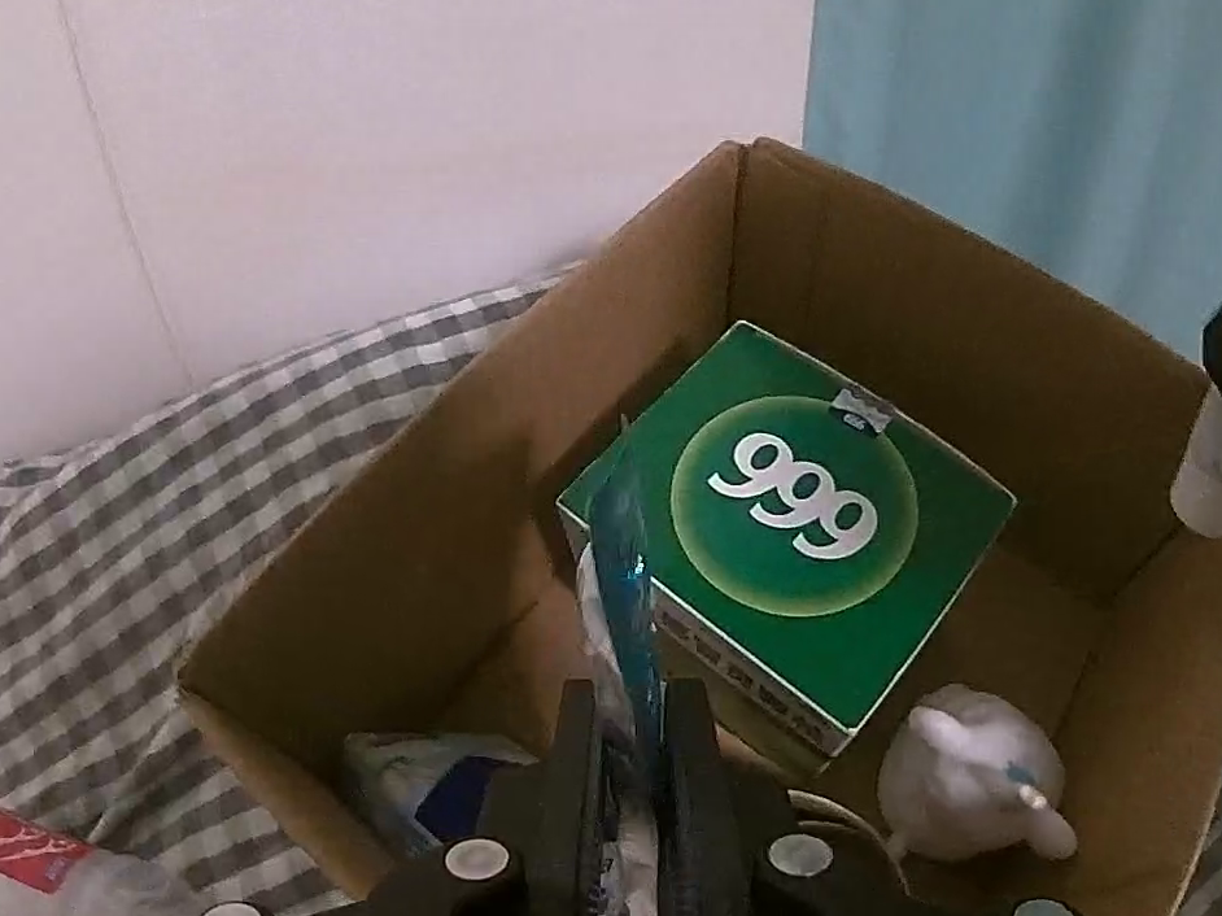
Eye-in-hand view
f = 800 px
Ignore everything else; how wide is the green box at x=820, y=530? 8.6 cm
The green box at x=820, y=530 — depth? 17.8 cm
What's the 3D distance the cardboard box at x=423, y=606 to the green box at x=820, y=530? 9.8 cm
The cardboard box at x=423, y=606 is how far from the camera? 19.2 cm
